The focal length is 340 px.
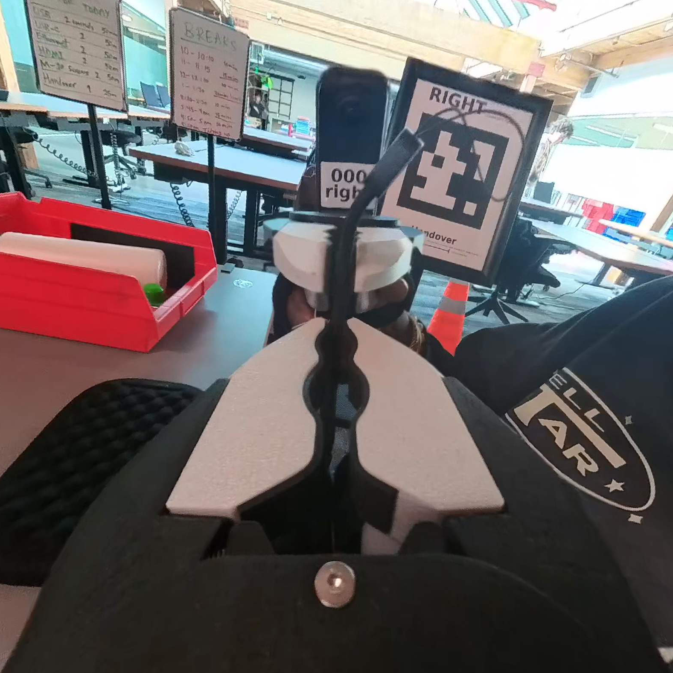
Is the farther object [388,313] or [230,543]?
[388,313]

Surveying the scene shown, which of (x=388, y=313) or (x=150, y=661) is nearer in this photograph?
(x=150, y=661)

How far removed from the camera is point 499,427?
0.259ft

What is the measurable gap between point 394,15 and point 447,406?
22.685 feet

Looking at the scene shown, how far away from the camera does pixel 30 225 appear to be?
20.92 inches

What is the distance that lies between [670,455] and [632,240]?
4.865 metres

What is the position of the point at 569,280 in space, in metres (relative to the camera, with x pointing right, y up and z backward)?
(2.611, 0.612, -3.863)

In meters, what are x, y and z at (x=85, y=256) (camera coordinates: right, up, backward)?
(-0.334, 0.104, -0.464)

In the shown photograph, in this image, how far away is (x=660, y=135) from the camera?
15.214 feet

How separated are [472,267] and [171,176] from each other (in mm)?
1629

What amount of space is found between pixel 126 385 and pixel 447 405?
343 mm

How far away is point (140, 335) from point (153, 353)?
0.031 m

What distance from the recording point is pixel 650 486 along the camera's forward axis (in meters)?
0.218

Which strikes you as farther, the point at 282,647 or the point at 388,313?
the point at 388,313

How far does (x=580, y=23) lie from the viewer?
15.655 ft

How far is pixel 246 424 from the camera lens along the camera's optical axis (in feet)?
0.263

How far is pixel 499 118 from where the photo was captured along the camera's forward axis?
574 mm

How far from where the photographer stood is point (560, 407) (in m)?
0.285

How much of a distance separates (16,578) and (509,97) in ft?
2.618

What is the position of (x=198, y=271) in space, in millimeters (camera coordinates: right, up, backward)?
(-223, 103, -561)

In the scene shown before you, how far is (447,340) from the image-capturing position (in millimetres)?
1536
